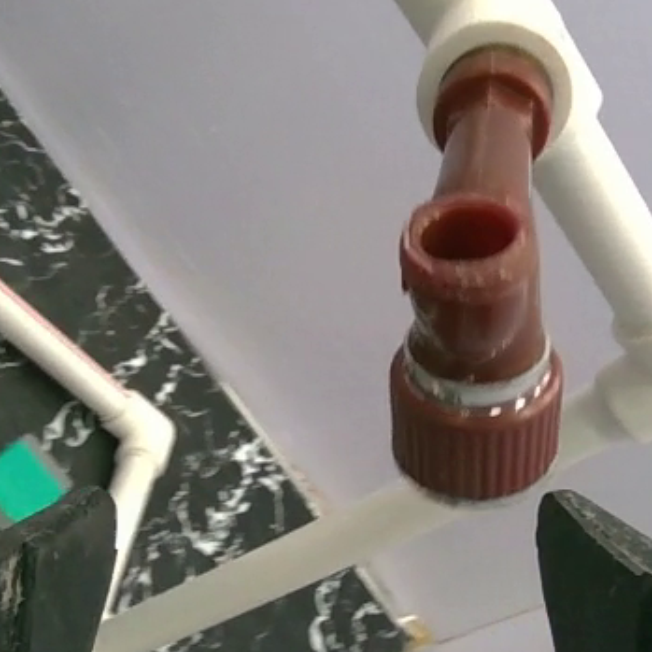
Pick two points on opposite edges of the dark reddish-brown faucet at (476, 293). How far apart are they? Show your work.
Physical span ≈ 10.1 cm
Opposite edges: (476, 51), (476, 501)
Span in the image = 501 - 51 = 450 px
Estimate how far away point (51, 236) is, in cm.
62.1
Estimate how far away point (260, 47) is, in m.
0.614
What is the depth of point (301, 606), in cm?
68.1
